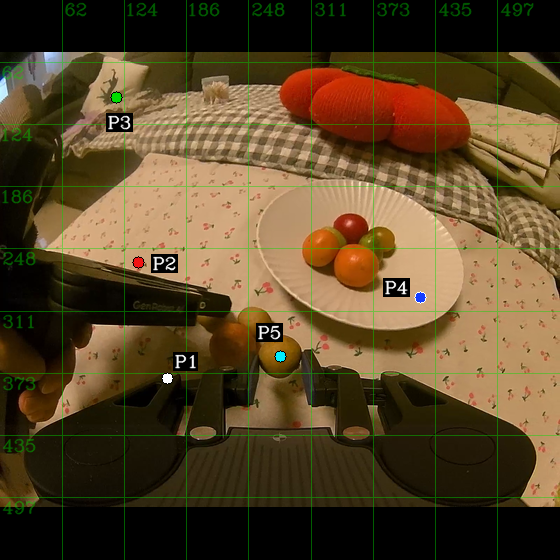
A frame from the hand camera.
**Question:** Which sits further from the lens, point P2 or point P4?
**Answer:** point P2

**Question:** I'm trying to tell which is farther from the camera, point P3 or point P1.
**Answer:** point P3

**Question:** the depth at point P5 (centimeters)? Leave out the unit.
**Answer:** 13.2

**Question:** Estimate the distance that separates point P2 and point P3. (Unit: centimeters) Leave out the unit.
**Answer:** 117.9

